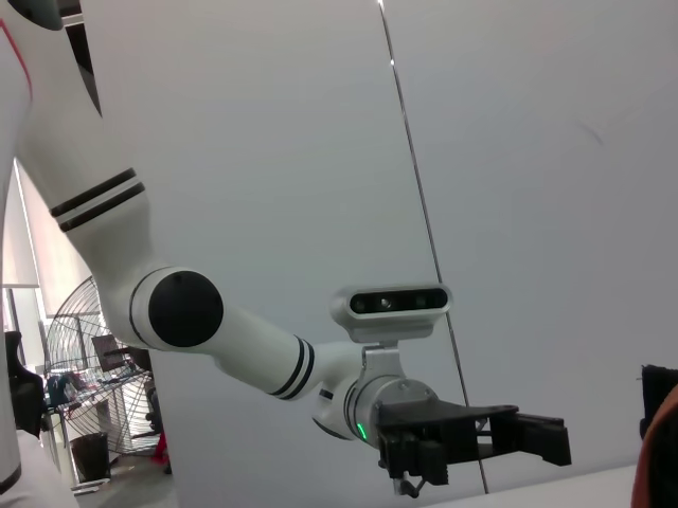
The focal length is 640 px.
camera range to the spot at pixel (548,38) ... 86.5 centimetres
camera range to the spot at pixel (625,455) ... 85.6 centimetres
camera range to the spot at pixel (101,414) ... 467.7 centimetres
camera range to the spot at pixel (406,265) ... 86.3 centimetres
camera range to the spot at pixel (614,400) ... 85.7 centimetres
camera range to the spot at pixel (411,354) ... 86.3 centimetres
